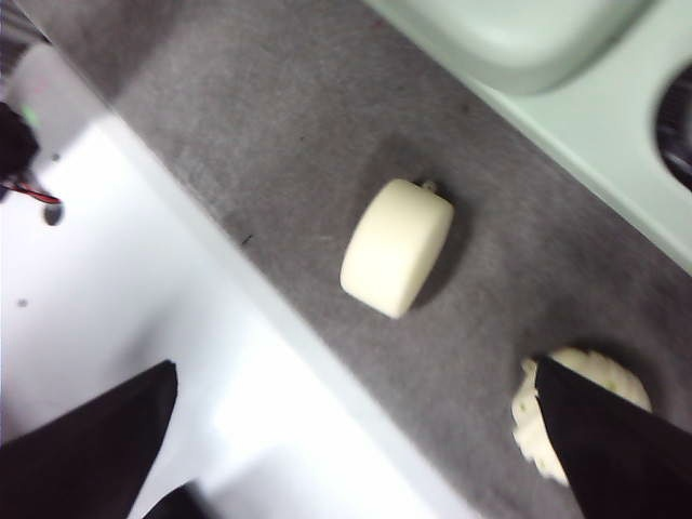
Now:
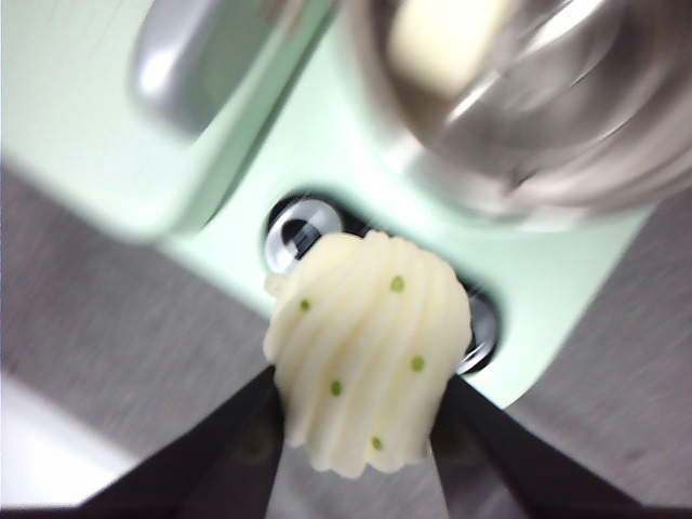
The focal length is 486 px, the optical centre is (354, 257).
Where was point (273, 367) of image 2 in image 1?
on the gripper
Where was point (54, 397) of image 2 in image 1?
[281, 282]
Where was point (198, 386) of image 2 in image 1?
[452, 313]
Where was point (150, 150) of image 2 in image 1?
out of view
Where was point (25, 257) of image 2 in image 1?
[290, 119]
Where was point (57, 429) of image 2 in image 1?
[275, 320]
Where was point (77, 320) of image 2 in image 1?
[328, 201]
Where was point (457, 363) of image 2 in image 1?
moved
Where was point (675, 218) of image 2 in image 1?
out of view
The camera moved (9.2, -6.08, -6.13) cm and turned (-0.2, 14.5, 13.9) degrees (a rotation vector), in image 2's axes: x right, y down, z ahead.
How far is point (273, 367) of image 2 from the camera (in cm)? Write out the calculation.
Same point in image 1: it moves with the camera, so can't triangulate
Depth by eye ~ 11.5 cm
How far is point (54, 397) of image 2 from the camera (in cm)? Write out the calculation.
Same point in image 1: (281, 282)
Lens distortion: small
Without the rotation = (281, 282) rotated by (0.2, -14.5, -13.9) degrees = (157, 316)
Disparity in x = 157 - 54 = 103 px
Pixels from centre = 157 - 354 = -197 px
Depth = (focal length * move right - pixels from centre * move ahead) / disparity = (486 * 9.2 - (-197) * (-6.13)) / 103 = (4471.2 - 1207.61) / 103 = 3263.59 / 103 = 31.7 cm
